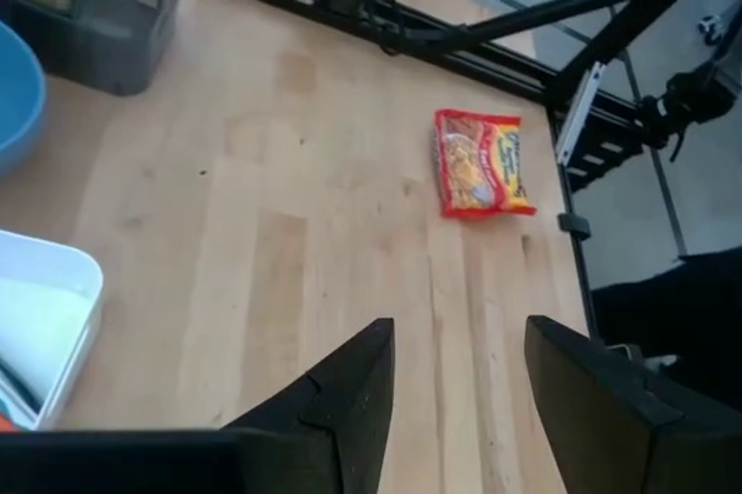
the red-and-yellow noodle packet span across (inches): 4.2
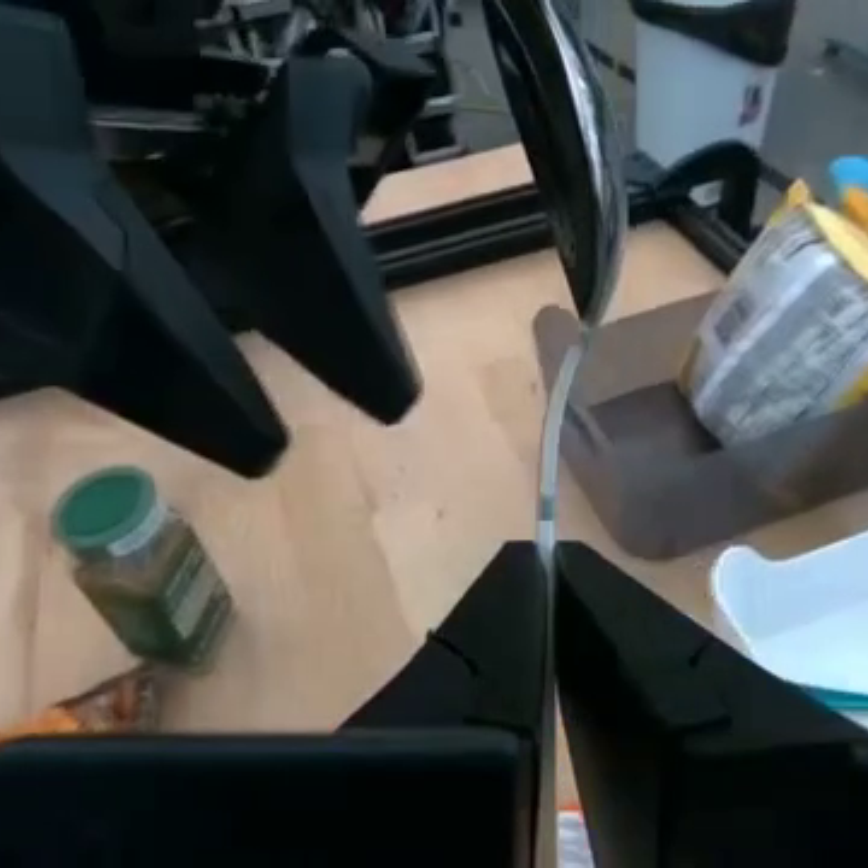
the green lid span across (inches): 1.7
